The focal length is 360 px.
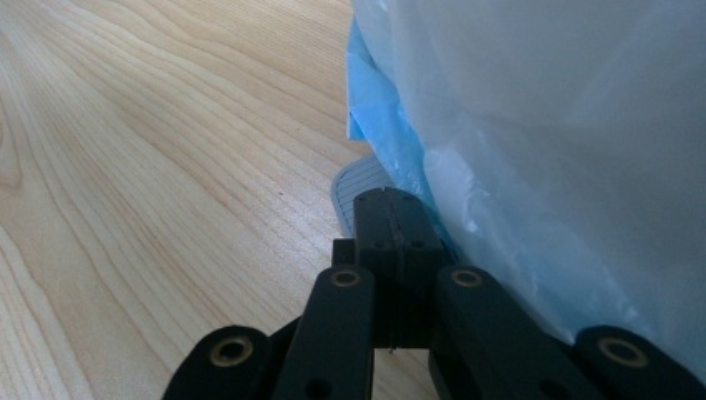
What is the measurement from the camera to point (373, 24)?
11.1cm

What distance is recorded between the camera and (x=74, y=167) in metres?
0.169

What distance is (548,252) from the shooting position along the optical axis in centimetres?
7.6

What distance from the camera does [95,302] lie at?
12.6cm

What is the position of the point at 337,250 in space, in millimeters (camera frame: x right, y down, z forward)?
(-4, 12, 88)

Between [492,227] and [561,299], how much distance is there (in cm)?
2.0

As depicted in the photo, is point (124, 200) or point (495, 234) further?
point (124, 200)

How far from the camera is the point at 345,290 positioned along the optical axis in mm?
67

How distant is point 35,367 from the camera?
114mm

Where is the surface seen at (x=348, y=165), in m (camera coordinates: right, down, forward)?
(-0.001, -0.013, 0.142)

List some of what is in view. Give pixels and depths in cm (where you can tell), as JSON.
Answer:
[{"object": "light wooden table", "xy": [169, 167], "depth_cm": 16.3}, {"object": "bag", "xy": [568, 125]}]

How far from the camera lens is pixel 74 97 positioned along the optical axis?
8.09 inches

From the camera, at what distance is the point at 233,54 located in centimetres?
21.5

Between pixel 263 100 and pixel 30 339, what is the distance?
0.132 m

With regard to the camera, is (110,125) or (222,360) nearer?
(222,360)

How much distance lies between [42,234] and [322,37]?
0.557 feet

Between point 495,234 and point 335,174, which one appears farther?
point 335,174
